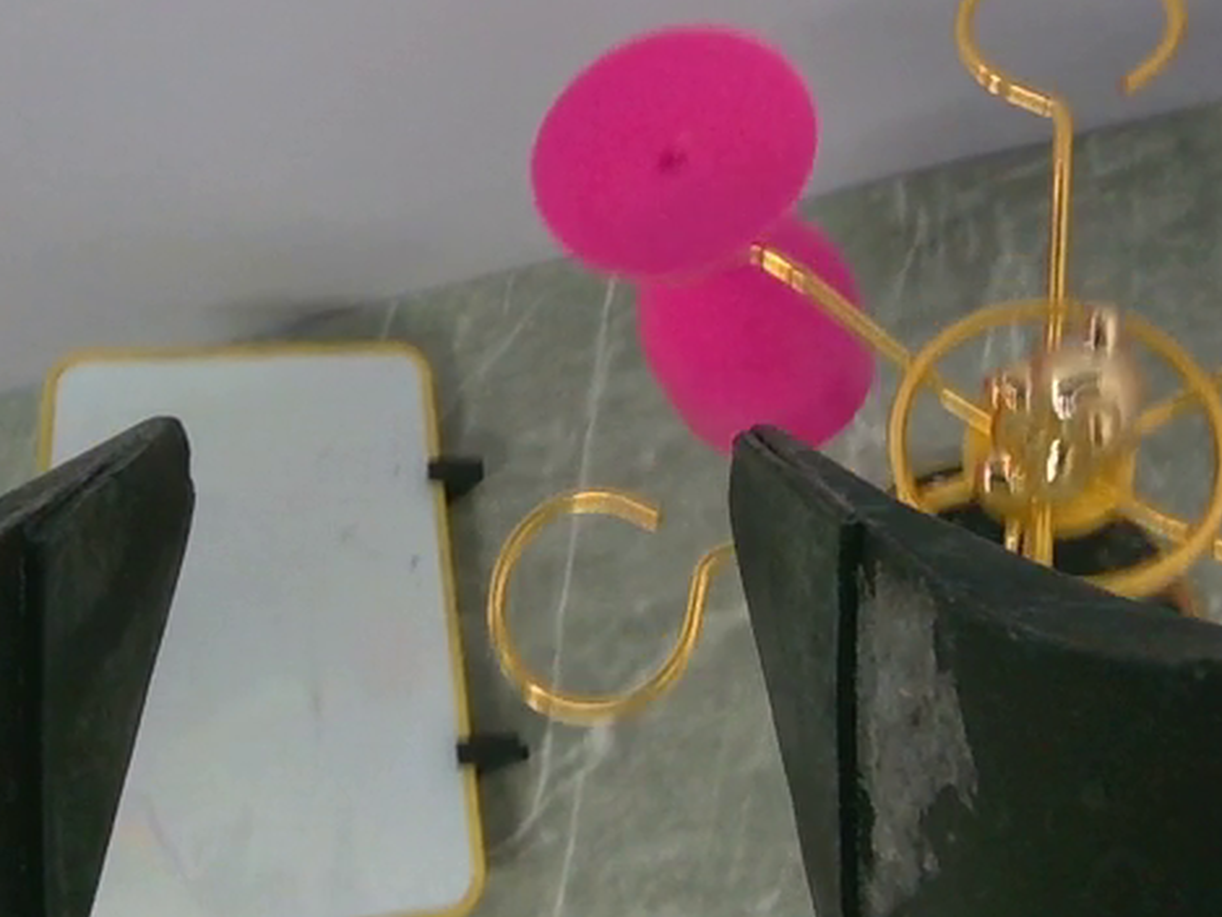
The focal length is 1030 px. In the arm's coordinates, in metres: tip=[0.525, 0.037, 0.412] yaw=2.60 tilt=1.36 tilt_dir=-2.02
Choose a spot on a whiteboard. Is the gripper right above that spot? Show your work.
Whiteboard: at (298, 801)
Spot straight below the gripper: (814, 699)
Error right in the image ≈ -0.232 m
Error up in the image ≈ -0.044 m
Image right, in the arm's axes = (cos(yaw), sin(yaw)) = (cos(2.60), sin(2.60)) = (-0.857, 0.516)
Image up, in the arm's axes = (-sin(yaw), cos(yaw)) = (-0.516, -0.857)
Move = error right · image right + error up · image up = -0.232 · (-0.857, 0.516) + (-0.044) · (-0.516, -0.857) = (0.222, -0.082) m
Target = tip + move = (0.525, 0.037) + (0.222, -0.082) = (0.747, -0.045) m
Distance to move = √(0.222² + (-0.082)²) = 0.237 m
Lined up (within 0.02 m)? 0.237 ≥ 0.02, so no
